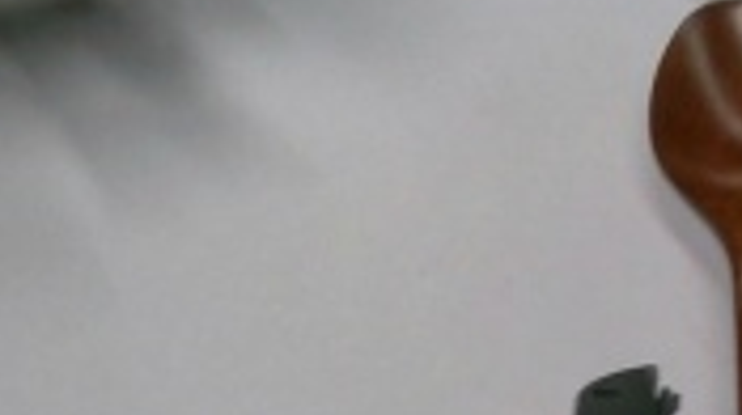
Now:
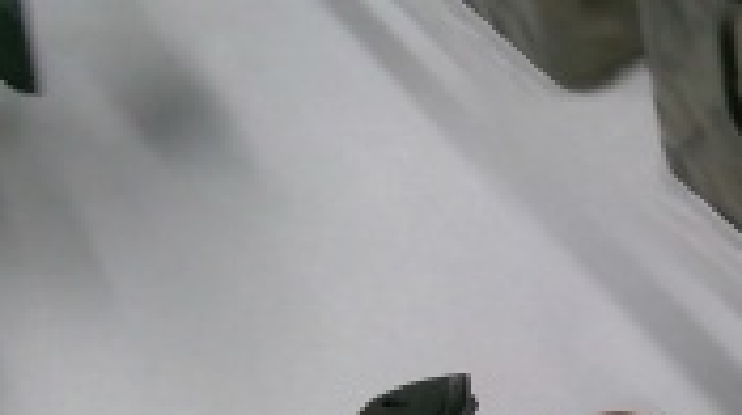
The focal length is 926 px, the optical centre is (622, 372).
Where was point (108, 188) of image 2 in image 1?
out of view
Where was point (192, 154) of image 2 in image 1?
out of view
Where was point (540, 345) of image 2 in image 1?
[631, 19]
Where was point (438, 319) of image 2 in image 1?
[551, 15]
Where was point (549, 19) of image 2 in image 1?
out of view
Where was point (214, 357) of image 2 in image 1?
[381, 56]
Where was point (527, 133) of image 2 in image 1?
out of view
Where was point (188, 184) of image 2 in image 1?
out of view
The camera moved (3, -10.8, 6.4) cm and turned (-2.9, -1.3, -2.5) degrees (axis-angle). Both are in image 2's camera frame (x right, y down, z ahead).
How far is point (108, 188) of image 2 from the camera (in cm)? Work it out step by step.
In image 1: out of view, so can't triangulate
Estimated depth ≈ 24.6 cm
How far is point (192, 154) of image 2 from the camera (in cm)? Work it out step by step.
In image 1: out of view, so can't triangulate
Estimated depth ≈ 24.7 cm
